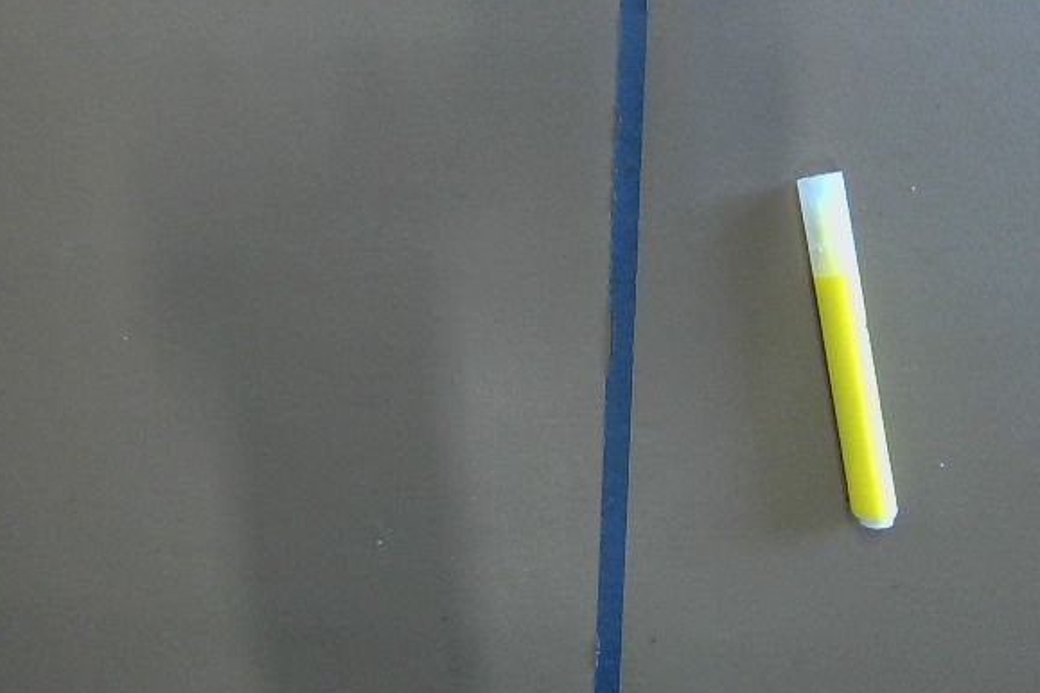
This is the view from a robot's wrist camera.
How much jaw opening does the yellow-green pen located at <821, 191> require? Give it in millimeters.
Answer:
About 15 mm across.
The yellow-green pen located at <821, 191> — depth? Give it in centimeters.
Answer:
30.0 cm.
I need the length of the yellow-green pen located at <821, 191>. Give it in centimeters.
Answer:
It measures roughly 13.3 cm.
